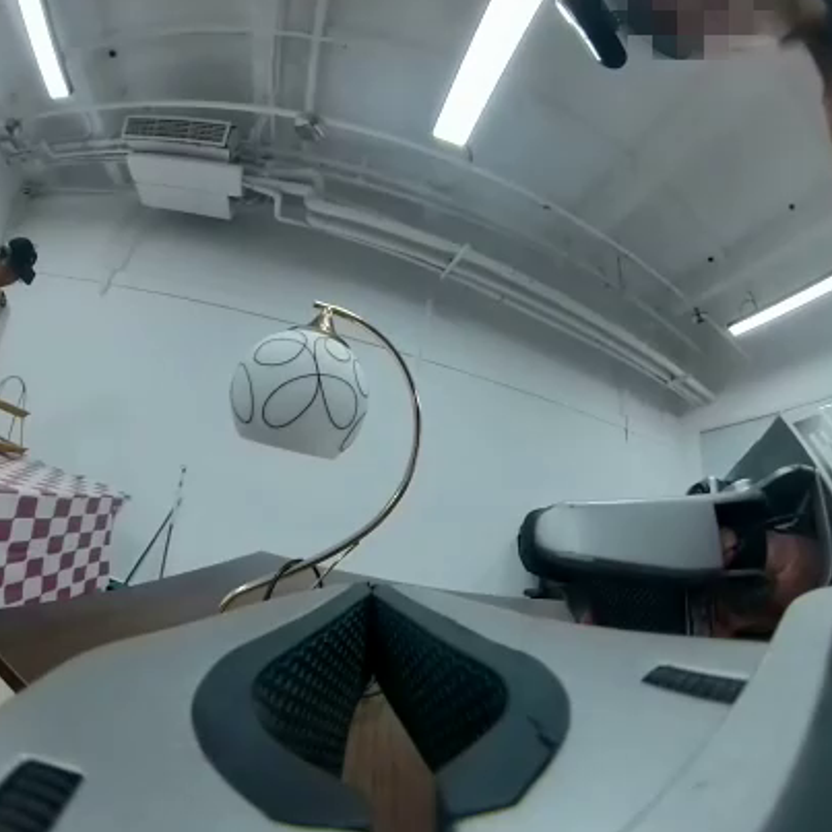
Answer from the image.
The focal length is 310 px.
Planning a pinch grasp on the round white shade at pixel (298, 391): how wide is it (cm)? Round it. 12 cm.
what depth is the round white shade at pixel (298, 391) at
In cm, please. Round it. 23 cm.
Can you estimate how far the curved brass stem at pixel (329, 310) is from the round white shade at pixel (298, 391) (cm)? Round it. 12 cm.
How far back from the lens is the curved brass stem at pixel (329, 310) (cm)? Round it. 31 cm.
